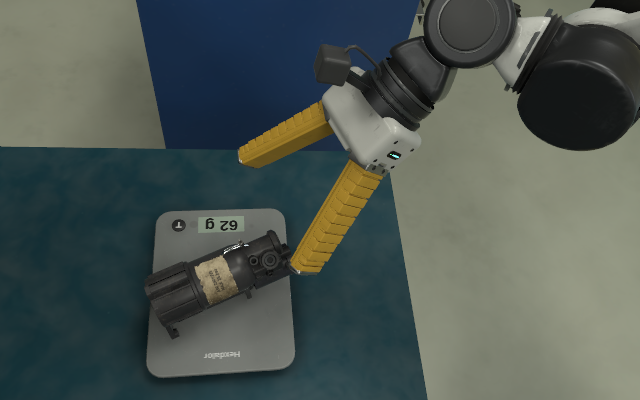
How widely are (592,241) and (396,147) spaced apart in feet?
5.077

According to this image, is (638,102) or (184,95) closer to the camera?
(638,102)

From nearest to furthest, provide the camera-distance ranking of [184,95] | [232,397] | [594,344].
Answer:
1. [232,397]
2. [184,95]
3. [594,344]

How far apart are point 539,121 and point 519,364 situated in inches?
49.68

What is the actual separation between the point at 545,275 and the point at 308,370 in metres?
1.254

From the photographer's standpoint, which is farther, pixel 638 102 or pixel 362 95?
pixel 362 95

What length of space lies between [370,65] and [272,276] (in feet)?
1.763

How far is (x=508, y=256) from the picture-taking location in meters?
1.712

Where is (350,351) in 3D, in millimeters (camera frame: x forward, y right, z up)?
(671, 37, -185)

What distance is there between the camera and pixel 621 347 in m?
1.583

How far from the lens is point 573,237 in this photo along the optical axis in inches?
70.00

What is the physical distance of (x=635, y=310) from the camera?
1655 millimetres

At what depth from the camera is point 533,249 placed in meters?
1.736

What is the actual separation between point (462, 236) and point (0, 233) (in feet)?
4.404

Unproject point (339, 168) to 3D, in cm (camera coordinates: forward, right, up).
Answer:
(82.4, 2.9, 4.7)

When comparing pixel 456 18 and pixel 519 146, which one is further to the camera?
pixel 519 146

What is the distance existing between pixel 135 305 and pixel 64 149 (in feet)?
0.893

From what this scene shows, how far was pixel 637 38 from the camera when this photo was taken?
406mm

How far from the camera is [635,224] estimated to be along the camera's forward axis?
72.20 inches

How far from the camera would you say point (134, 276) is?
0.695 meters

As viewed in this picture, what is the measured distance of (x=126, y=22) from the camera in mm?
2109

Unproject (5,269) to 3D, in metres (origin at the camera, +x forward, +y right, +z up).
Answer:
(0.682, -0.391, -0.086)

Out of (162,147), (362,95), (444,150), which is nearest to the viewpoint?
(362,95)
